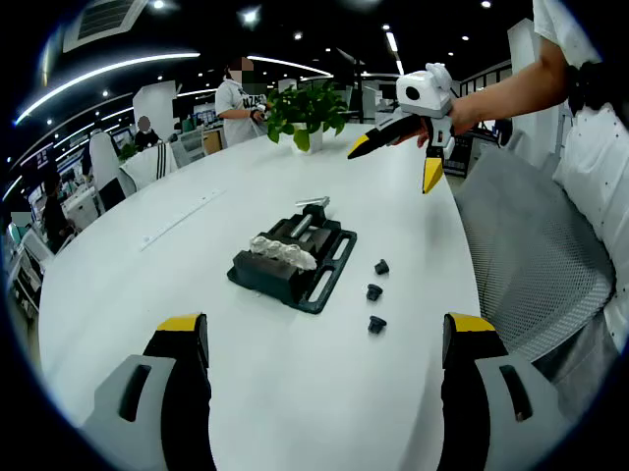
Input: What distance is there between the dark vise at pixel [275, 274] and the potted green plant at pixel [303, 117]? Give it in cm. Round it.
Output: 67 centimeters
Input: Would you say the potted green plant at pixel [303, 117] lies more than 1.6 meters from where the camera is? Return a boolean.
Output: false
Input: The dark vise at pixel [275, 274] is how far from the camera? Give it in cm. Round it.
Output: 21 centimeters
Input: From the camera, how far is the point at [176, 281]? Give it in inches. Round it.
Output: 10 inches
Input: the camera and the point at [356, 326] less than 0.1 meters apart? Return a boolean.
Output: false
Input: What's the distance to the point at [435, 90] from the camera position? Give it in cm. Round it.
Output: 21 centimeters
